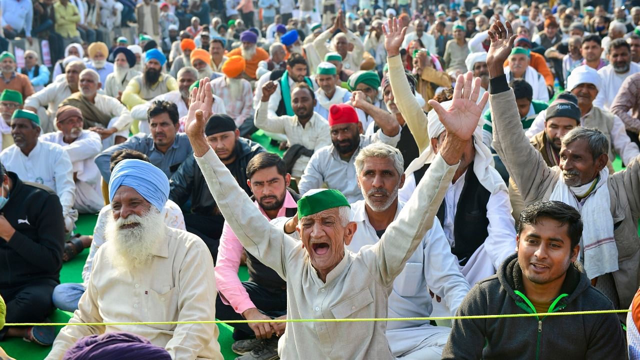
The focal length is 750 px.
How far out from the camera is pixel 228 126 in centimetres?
554

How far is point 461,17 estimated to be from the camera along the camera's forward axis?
701 inches

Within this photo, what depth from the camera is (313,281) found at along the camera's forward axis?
294cm

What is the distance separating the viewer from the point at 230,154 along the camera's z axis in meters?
5.54

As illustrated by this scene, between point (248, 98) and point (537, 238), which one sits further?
point (248, 98)

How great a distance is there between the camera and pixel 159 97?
890 cm

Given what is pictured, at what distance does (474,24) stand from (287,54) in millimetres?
5349

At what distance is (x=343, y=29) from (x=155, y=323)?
1017 cm

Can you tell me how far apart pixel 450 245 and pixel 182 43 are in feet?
35.6

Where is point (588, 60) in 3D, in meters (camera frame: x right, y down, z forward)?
(3.22, -1.43, 8.95)

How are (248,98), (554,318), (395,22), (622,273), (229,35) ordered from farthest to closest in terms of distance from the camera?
(229,35) → (248,98) → (395,22) → (622,273) → (554,318)

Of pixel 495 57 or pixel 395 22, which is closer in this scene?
pixel 495 57

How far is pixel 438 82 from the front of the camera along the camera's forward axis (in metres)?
9.02

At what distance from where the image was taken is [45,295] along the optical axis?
4.56 meters

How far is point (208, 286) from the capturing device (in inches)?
126

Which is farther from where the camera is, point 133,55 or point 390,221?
point 133,55

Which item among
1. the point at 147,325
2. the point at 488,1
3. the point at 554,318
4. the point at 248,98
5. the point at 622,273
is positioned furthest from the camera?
the point at 488,1

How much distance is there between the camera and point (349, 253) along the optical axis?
3.01m

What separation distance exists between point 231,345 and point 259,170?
105 cm

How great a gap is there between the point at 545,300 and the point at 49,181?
477 centimetres

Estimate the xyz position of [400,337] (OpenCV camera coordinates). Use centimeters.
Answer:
(38, 74, 350)

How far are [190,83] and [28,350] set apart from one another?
4892mm

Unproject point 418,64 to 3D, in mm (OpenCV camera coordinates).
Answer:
(1199, -1413, 9102)
